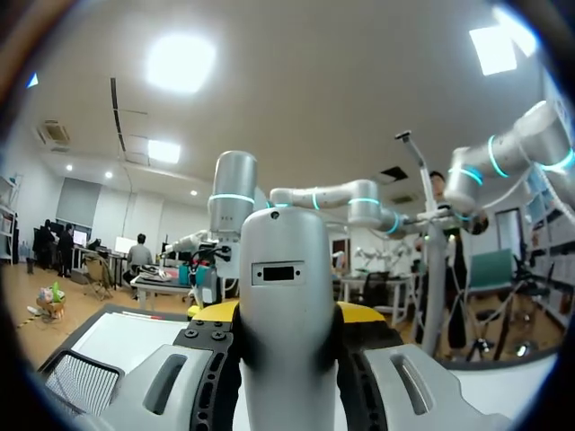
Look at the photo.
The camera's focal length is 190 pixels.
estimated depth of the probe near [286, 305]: 7.7 centimetres
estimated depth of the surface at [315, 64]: 127.4 centimetres
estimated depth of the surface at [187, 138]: 233.3 centimetres
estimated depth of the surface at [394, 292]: 247.3 centimetres
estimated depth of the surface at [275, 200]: 87.2 centimetres
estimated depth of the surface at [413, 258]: 414.8 centimetres
